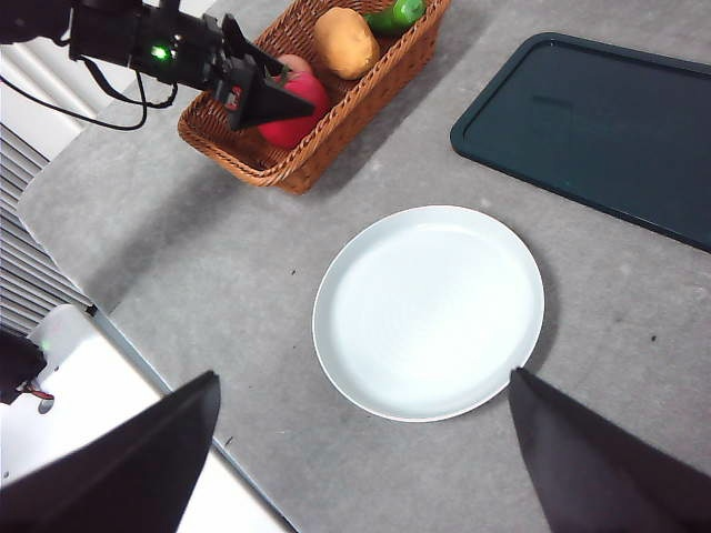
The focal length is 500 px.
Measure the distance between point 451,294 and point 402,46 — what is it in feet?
0.836

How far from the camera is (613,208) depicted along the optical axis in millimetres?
388

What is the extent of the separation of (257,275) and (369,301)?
5.06 inches

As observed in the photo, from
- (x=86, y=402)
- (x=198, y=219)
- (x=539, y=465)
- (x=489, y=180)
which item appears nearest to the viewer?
(x=539, y=465)

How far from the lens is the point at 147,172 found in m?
0.639

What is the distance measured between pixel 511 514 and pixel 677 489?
28.2 cm

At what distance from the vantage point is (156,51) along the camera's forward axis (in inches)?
15.69

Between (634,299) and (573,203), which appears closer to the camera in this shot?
(634,299)

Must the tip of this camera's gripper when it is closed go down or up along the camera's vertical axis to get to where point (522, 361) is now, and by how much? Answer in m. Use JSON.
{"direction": "down", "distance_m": 0.037}

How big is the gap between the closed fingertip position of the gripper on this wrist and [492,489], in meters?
0.251

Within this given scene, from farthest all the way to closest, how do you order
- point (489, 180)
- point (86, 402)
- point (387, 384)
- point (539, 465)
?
1. point (86, 402)
2. point (489, 180)
3. point (387, 384)
4. point (539, 465)

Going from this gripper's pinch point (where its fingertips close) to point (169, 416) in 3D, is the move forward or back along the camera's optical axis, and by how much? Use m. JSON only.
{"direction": "back", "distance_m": 0.026}

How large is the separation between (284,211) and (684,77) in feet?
1.256

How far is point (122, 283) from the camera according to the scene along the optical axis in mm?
551

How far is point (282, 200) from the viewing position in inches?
20.87

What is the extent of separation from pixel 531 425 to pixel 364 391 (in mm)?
288

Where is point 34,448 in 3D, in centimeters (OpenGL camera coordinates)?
(-31.5, -17.5, -48.0)

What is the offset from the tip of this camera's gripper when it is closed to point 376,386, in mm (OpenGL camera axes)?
(8, -65, -263)

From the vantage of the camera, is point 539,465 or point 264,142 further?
point 264,142

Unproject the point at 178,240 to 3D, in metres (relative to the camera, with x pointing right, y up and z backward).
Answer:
(-0.206, 0.027, -0.555)

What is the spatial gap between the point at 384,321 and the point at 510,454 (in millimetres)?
137

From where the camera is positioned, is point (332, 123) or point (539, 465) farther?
point (332, 123)

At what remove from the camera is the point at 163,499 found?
0.313ft

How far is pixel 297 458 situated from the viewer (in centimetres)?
38.6

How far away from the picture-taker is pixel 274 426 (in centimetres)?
40.5

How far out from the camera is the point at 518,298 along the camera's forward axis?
1.249 feet

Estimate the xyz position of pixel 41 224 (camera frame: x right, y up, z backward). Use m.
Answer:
(-0.424, 0.053, -0.662)
